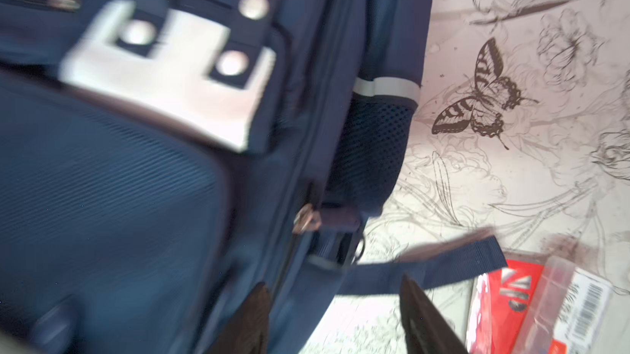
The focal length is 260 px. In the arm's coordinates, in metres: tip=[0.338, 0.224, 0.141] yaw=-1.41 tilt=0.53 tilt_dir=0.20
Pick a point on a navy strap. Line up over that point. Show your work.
Navy strap: pixel (431, 267)
Spot straight below the gripper: (339, 225)
Gap right in the image: about 0.076 m
Gap up in the image: about -0.031 m
Image right, in the arm's axes = (cos(yaw), sin(yaw)) = (cos(-1.41), sin(-1.41)) = (0.160, -0.987)
Image up, in the arm's axes = (-sin(yaw), cos(yaw)) = (0.987, 0.160)
Move = gap right * image right + gap up * image up = 0.076 * (0.160, -0.987) + (-0.031) * (0.987, 0.160) = (-0.018, -0.080) m
Goal = tip + move = (0.338, 0.224) + (-0.018, -0.080) = (0.320, 0.144) m
Length of the move = sqrt((-0.018)^2 + (-0.080)^2) = 0.082 m
Lined up before moving (within 0.02 m)? 0.082 >= 0.02, so no
